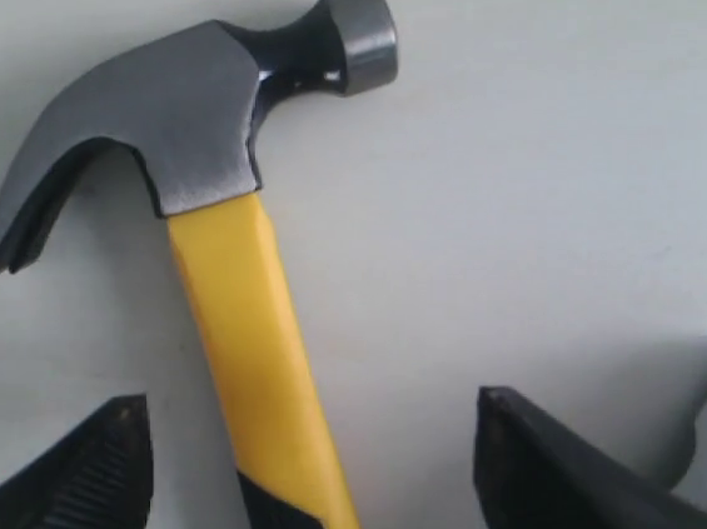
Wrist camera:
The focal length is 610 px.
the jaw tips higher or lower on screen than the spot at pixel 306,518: Higher.
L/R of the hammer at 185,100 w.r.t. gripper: Left.
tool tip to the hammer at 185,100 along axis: 4 cm.
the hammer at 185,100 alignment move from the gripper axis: Left 3 cm / up 6 cm.
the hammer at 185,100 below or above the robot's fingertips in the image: Above.
